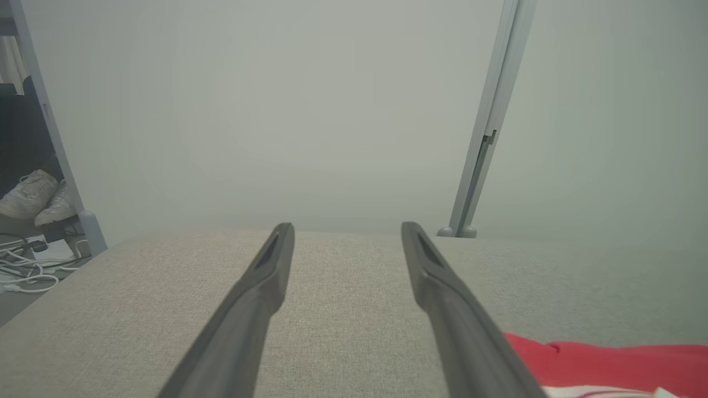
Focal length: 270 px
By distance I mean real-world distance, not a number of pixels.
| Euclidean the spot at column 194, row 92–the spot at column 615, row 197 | 1.12 m |
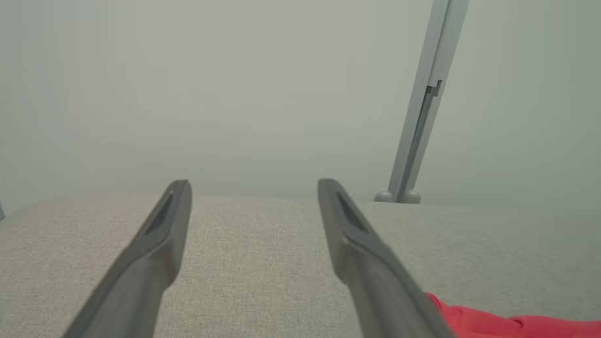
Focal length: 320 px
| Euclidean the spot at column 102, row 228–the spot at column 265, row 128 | 0.41 m |
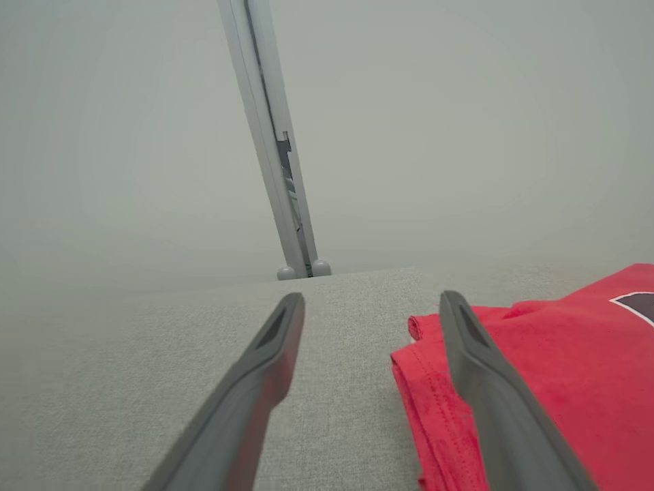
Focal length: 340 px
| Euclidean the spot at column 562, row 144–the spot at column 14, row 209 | 1.06 m |
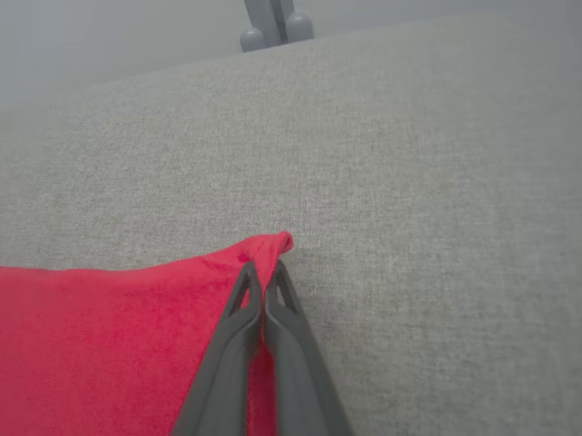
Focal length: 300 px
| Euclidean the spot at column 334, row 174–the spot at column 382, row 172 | 0.02 m |
